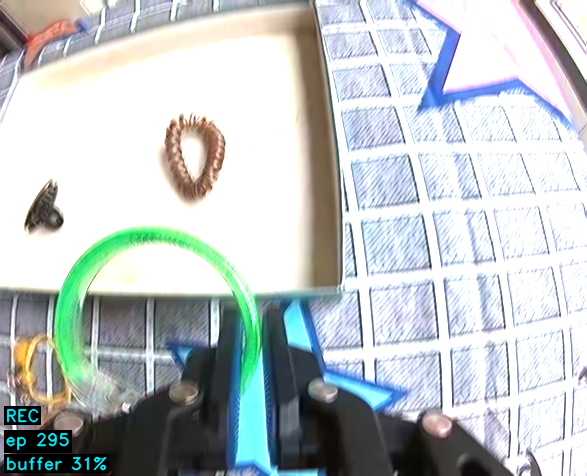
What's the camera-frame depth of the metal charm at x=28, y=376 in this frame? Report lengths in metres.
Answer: Approx. 0.20 metres
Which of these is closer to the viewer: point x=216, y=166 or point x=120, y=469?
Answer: Point x=120, y=469
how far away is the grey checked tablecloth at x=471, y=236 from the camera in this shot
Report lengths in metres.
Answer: Approx. 0.21 metres
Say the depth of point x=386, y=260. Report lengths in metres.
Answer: Approx. 0.21 metres
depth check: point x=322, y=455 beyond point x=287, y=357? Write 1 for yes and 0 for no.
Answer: 0
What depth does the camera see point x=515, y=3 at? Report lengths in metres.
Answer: Approx. 0.80 metres
